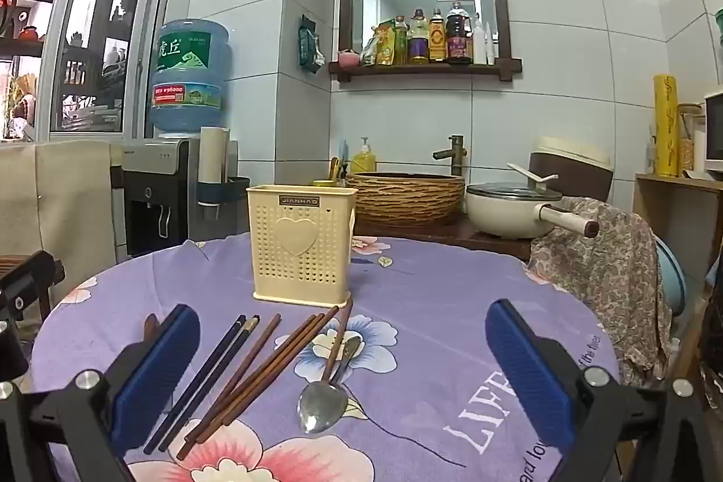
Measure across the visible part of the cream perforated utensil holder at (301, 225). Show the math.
Actual size ≈ 13.3 cm
Opposite edges: (251, 243), (350, 248)
Apparent size = √((350 − 251)² + (248 − 243)²) = 99 px
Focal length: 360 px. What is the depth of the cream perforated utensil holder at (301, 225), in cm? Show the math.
Distance = focal length × actual size / apparent size = 360 × 13.3 / 99 = 48.4 cm
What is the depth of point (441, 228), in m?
0.994
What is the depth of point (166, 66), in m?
0.980
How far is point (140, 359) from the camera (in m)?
0.070
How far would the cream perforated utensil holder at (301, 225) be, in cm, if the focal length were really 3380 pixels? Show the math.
Distance = focal length × actual size / apparent size = 3380 × 13.3 / 99 = 454.1 cm
